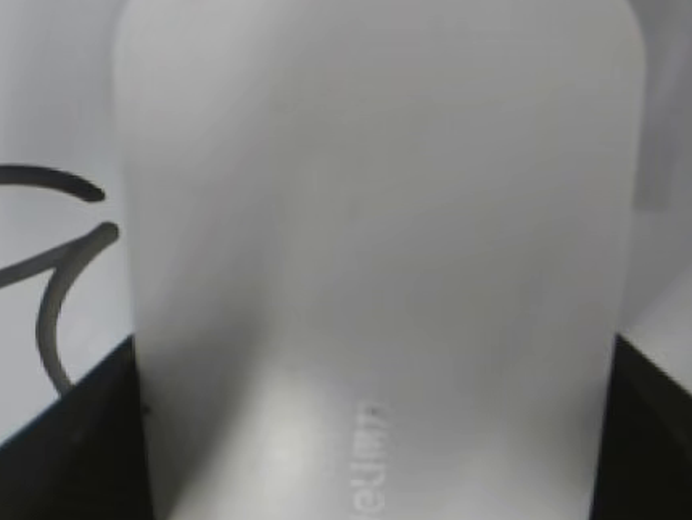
The photo places the eraser at pixel (x=380, y=266) at a depth of 9.5 centimetres.
The distance between the lens and the spot at (x=216, y=474) is 10.7 centimetres.
The estimated depth of the spot at (x=45, y=235) from the camera is 15.1 centimetres.
The spot at (x=90, y=287) lies at roughly 15.5 centimetres from the camera.
